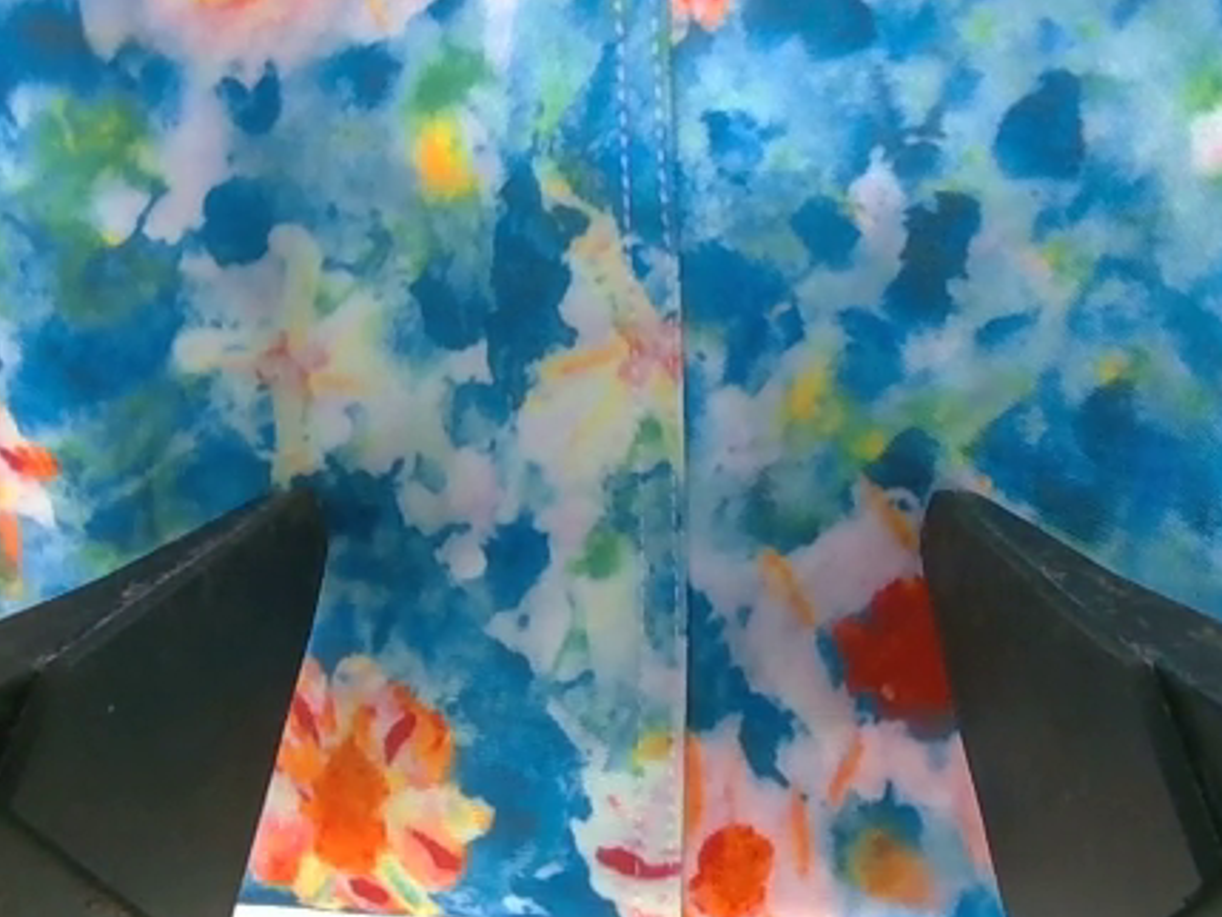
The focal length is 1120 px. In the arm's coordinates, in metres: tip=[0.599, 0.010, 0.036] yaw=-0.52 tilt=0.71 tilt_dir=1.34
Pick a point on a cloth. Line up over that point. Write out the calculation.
Cloth: pixel (619, 138)
Spot straight below the gripper: (619, 510)
Error right in the picture ≈ 0.001 m
Error up in the picture ≈ 0.048 m
Picture right, in the arm's axes = (cos(yaw), sin(yaw)) = (cos(-0.52), sin(-0.52)) = (0.868, -0.497)
Picture up, in the arm's axes = (-sin(yaw), cos(yaw)) = (0.497, 0.868)
Move = error right × picture right + error up × picture up = 0.001 × (0.868, -0.497) + 0.048 × (0.497, 0.868) = (0.025, 0.041) m
Target = tip + move = (0.599, 0.010) + (0.025, 0.041) = (0.624, 0.051) m
Length of the move = √(0.025² + 0.041²) = 0.048 m
Lined up before moving (within 0.02 m)? 0.048 ≥ 0.02, so no
